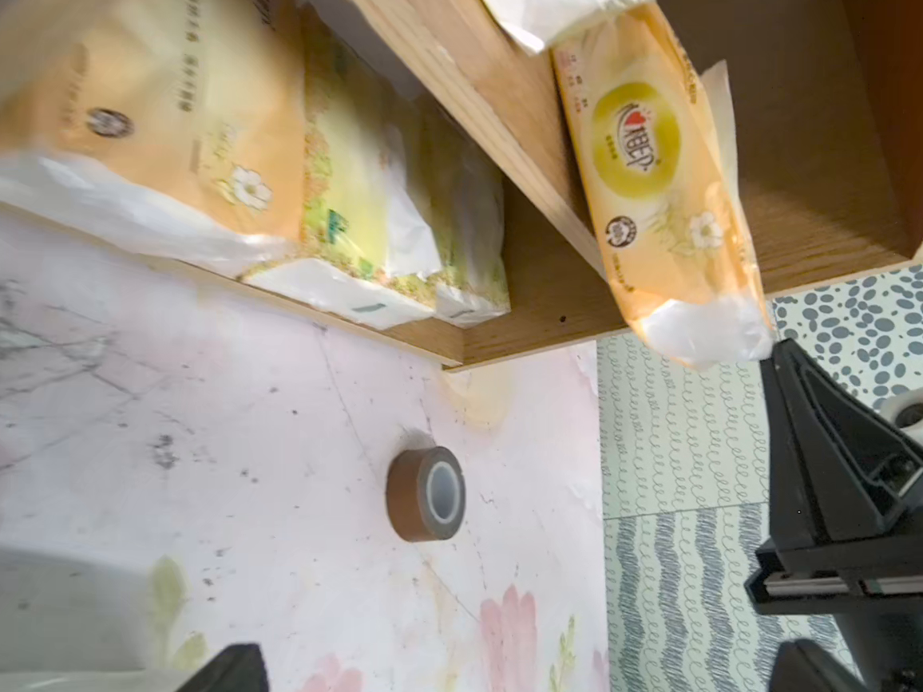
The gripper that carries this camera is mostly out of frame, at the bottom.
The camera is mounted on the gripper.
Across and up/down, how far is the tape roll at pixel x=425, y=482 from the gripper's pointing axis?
The sideways and vertical offset from the gripper's axis to the tape roll at pixel x=425, y=482 is 0.059 m to the left and 0.126 m down.
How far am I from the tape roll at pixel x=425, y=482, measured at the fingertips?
The distance separating the tape roll at pixel x=425, y=482 from the fingertips is 0.254 m.
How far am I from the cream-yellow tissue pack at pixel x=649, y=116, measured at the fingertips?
The distance separating the cream-yellow tissue pack at pixel x=649, y=116 from the fingertips is 0.172 m.
